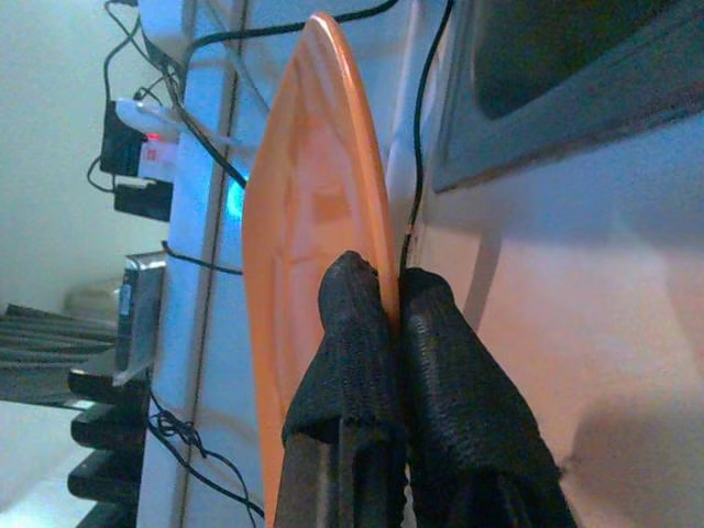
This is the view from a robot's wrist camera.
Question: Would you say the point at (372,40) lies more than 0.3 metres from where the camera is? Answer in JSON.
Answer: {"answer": true}

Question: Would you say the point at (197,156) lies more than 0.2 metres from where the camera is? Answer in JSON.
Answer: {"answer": true}

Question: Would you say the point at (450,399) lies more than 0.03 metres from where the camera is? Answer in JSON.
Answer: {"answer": true}

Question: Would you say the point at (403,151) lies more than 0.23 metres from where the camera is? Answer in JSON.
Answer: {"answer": true}

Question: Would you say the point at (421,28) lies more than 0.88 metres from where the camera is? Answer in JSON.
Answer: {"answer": false}

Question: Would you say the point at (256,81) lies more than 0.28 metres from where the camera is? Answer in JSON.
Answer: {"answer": true}

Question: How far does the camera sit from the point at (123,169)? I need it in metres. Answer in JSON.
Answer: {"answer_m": 0.390}

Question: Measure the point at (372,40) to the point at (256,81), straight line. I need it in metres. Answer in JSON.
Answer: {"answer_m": 0.119}

